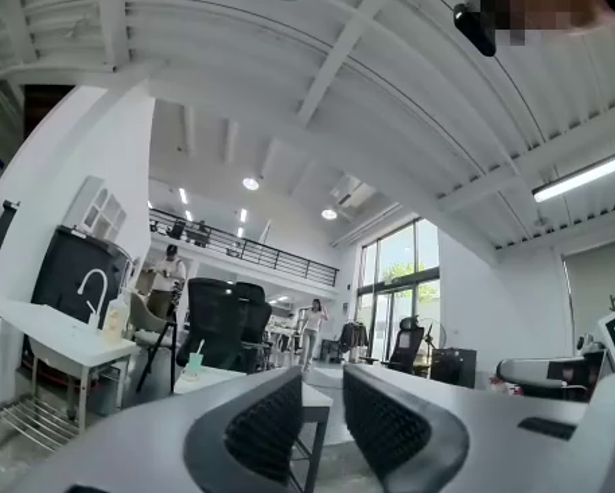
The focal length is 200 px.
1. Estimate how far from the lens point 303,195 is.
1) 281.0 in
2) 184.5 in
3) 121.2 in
1
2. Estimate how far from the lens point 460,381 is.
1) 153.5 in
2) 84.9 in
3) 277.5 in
2
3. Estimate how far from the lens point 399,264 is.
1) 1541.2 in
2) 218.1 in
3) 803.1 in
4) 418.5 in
2
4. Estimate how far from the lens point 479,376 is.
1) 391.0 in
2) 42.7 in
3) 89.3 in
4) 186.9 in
3
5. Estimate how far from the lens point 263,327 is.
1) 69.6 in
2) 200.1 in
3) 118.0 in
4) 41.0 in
1
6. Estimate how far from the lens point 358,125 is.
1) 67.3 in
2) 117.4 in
1
